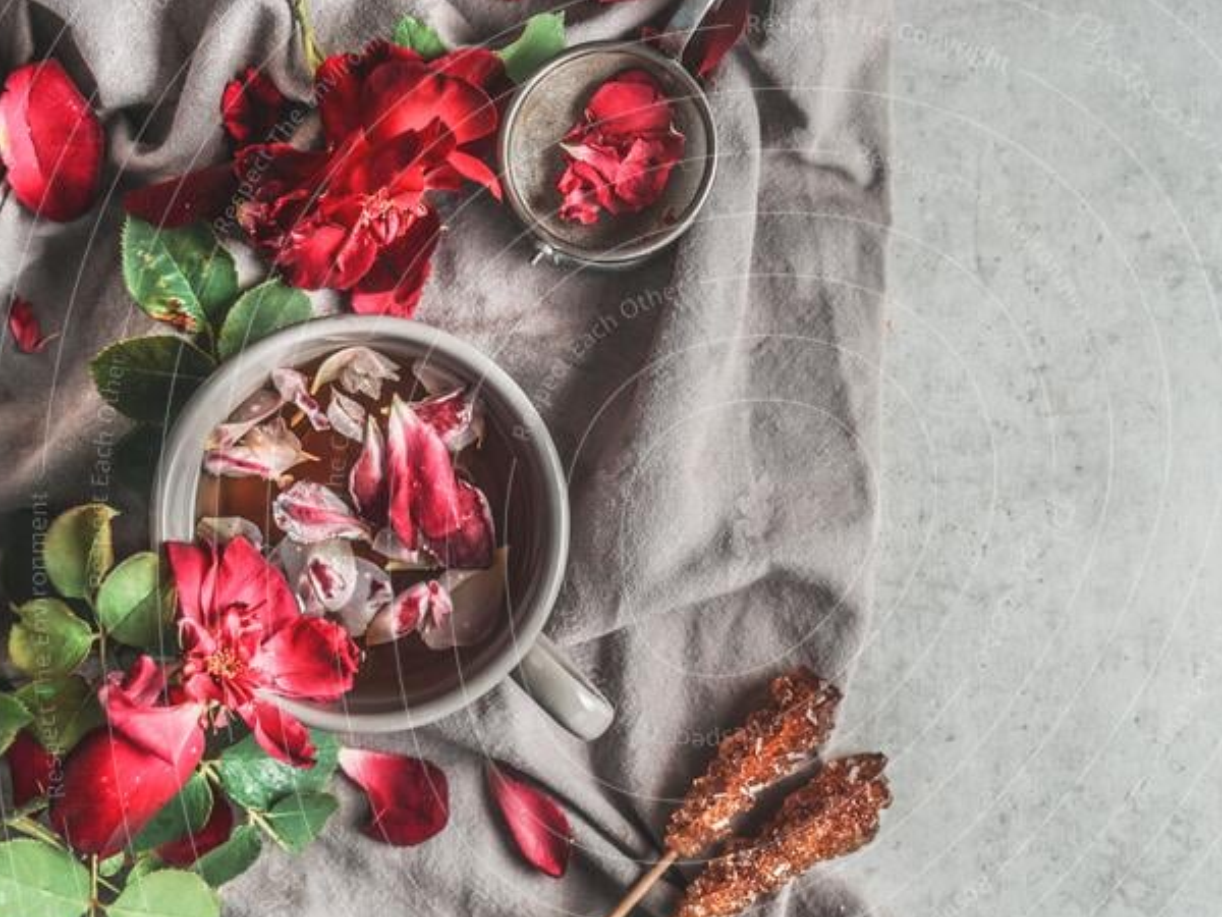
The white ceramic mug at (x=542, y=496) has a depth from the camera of fifty-three centimetres.
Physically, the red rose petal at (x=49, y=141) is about four centimetres in length.
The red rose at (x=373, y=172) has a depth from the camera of fifty-three centimetres.
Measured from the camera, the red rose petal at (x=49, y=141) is fifty-four centimetres away.
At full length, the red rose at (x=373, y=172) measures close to seven centimetres.
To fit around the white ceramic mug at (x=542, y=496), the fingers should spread nine centimetres.
